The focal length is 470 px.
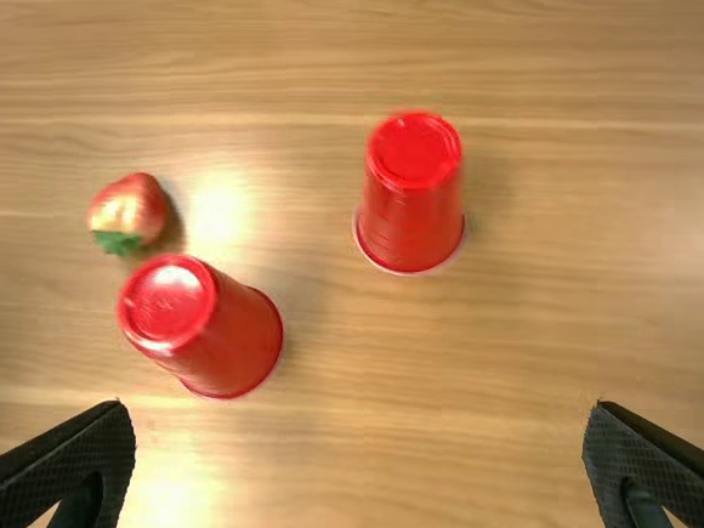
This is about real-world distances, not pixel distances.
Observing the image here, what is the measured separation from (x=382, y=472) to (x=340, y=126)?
30.9cm

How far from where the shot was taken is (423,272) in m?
0.397

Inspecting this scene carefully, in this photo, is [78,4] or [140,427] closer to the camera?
[140,427]

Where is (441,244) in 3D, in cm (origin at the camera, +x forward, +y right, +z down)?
(37.4, 7.1, -1.6)

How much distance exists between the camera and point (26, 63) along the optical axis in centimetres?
52.1

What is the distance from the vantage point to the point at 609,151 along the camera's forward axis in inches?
16.63

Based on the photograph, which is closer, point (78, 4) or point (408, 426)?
point (408, 426)

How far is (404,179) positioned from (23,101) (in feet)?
1.483

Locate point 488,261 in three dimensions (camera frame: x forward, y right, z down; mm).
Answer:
(396, 115, -2)

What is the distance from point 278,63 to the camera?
49.0 cm

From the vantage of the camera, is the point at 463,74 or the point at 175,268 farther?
the point at 463,74

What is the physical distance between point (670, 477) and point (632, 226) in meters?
0.385

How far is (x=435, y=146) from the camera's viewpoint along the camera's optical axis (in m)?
0.308

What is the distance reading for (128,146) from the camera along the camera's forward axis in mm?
469

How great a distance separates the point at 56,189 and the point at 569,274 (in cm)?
48.1

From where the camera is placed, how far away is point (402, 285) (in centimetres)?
39.5

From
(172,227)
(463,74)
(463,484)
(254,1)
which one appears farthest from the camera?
(254,1)

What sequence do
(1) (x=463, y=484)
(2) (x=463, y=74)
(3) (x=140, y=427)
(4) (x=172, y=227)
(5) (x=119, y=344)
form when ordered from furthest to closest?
(2) (x=463, y=74)
(4) (x=172, y=227)
(5) (x=119, y=344)
(3) (x=140, y=427)
(1) (x=463, y=484)

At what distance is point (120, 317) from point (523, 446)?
11.39 inches

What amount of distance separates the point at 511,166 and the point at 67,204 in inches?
16.58

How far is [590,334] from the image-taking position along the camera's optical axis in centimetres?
36.8

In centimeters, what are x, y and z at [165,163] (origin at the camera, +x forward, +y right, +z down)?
(45.8, -18.2, -9.9)

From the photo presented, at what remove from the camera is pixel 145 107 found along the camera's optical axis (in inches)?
19.08
